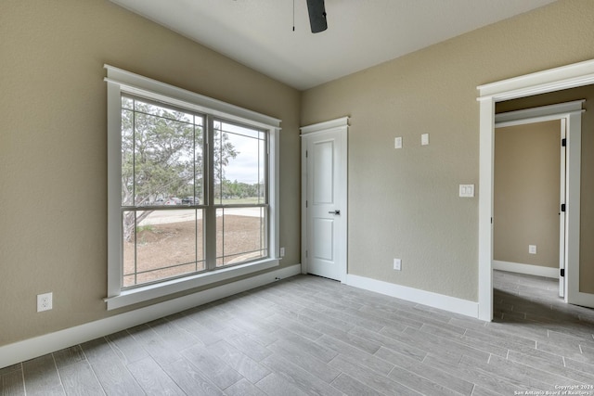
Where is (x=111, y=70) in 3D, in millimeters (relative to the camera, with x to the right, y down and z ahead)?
(-1546, -1062, 2178)

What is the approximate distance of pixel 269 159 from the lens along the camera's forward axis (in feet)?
12.0

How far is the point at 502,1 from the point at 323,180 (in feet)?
8.23

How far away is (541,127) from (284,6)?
4.10m

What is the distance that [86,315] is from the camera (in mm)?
2098

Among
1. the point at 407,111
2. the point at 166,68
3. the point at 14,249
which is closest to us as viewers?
the point at 14,249

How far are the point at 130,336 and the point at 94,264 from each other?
663mm

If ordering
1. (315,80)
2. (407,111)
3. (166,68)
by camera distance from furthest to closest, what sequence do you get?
(315,80) → (407,111) → (166,68)

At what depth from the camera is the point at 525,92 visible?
7.60ft

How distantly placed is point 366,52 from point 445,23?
2.60ft

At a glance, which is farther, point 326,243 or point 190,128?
point 326,243

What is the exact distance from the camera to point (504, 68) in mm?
2430

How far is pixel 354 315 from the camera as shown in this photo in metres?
2.57

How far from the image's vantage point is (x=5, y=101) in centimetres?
177

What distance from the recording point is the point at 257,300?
9.71 feet

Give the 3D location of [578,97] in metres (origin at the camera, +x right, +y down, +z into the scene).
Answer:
(3.04, -1.08, 2.81)

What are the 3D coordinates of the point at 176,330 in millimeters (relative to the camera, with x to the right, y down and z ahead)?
(-1047, 1156, 2271)

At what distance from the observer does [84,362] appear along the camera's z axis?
183 cm

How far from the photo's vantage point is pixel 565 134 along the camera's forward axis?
2922 mm

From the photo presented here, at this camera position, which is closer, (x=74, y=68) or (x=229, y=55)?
(x=74, y=68)

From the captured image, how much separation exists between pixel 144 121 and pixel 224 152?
89 centimetres

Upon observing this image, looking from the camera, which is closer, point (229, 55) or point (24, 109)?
point (24, 109)

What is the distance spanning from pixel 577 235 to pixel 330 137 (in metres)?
2.97
